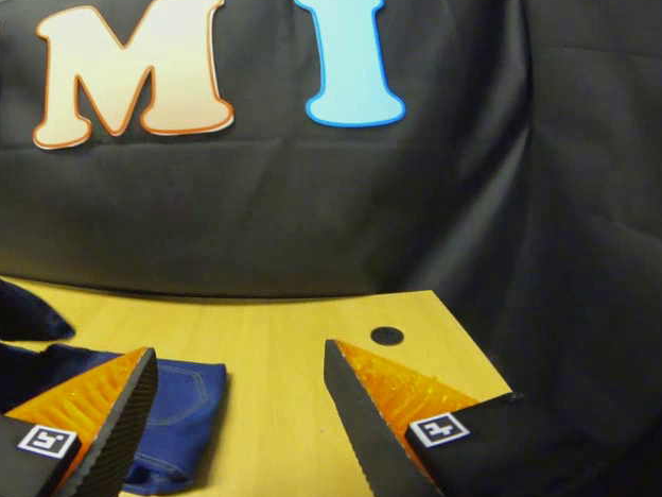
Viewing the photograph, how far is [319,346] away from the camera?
1.702 feet

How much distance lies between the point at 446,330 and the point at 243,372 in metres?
0.339

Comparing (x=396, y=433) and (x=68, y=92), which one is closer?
(x=396, y=433)

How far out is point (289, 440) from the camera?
33.5cm

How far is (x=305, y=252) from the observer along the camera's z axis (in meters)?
0.607

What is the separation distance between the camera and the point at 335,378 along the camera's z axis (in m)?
0.145

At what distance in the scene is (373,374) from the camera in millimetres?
125

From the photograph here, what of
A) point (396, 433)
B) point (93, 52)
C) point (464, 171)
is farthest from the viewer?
point (464, 171)

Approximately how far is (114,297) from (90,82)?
0.476m

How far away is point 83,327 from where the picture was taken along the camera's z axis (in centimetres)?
46.5

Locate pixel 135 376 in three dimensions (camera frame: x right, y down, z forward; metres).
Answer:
(-0.071, 0.060, 0.108)

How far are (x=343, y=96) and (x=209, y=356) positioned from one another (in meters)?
0.508

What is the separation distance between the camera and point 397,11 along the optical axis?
1.502 feet

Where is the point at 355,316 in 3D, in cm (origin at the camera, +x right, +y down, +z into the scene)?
(5.0, 14.0, 60.5)

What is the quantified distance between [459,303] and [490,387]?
1.137 ft

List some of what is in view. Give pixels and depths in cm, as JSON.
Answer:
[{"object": "black cloth wall", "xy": [214, 207], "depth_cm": 53.5}]

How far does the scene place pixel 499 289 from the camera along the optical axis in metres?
0.739

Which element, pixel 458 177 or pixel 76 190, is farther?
pixel 458 177
